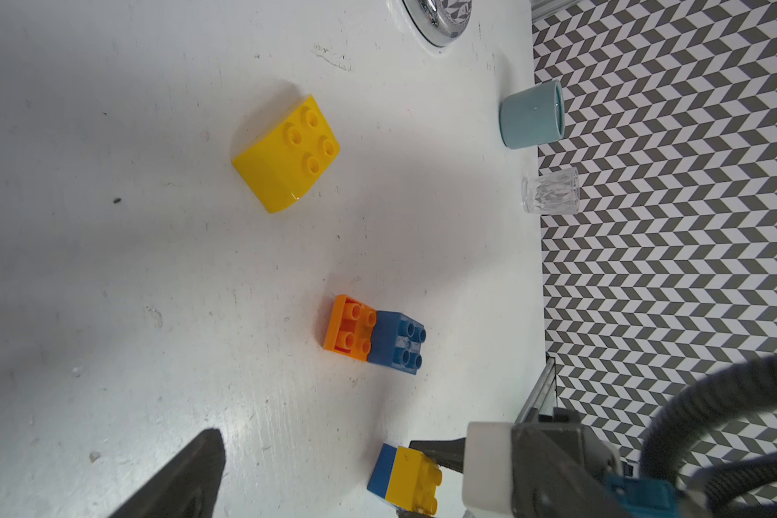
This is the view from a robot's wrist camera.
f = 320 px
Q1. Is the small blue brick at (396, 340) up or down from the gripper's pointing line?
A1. down

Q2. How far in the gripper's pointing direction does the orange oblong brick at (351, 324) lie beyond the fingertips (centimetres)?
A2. 9.7 centimetres

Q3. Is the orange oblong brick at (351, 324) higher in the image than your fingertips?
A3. yes

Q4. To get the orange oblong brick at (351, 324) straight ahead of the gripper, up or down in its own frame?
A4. down

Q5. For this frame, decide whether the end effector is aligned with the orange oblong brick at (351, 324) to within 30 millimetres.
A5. no

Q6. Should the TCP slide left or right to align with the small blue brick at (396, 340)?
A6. right

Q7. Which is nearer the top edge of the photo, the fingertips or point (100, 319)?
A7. point (100, 319)

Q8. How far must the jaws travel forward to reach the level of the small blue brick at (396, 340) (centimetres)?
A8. 9.5 centimetres

